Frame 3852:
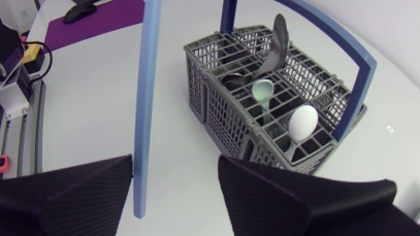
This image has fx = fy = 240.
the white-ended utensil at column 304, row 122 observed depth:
20 centimetres.
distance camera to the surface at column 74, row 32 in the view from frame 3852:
58 centimetres.
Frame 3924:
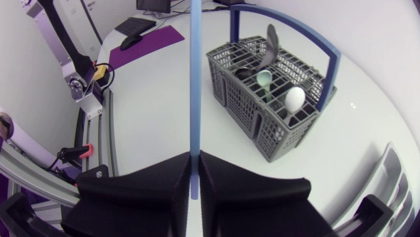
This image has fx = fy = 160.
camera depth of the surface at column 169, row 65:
50 centimetres.
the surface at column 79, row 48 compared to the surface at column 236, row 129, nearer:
The surface at column 236, row 129.
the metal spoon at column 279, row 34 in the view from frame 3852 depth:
21 centimetres.
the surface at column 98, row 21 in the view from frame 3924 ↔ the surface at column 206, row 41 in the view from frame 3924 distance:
250 centimetres.
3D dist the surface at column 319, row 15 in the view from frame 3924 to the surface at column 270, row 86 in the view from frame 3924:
63 centimetres.
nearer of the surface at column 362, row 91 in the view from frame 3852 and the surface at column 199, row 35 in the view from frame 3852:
The surface at column 362, row 91 in the view from frame 3852.
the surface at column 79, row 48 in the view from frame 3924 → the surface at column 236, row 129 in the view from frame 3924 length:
288 centimetres.
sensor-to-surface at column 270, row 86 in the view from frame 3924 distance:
24 centimetres.
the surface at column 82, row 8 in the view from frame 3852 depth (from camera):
63 centimetres.
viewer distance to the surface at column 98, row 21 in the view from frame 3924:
181 centimetres.
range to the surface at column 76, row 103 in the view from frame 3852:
40 centimetres.
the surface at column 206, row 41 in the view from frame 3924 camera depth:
58 centimetres.
